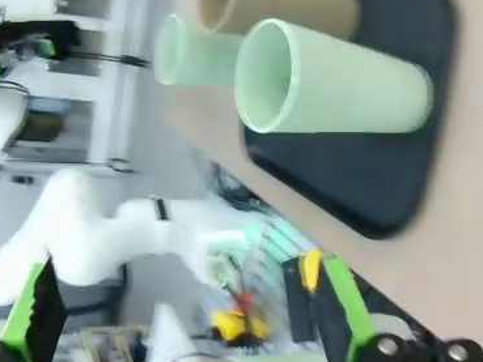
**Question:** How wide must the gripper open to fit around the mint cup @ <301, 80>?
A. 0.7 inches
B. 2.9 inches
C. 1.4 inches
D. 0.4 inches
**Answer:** B. 2.9 inches

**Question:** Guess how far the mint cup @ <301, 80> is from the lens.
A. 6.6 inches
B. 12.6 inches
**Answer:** B. 12.6 inches

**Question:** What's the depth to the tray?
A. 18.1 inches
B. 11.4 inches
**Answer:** A. 18.1 inches

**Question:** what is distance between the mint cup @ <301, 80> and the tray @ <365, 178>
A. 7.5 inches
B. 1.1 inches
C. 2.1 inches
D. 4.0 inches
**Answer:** A. 7.5 inches

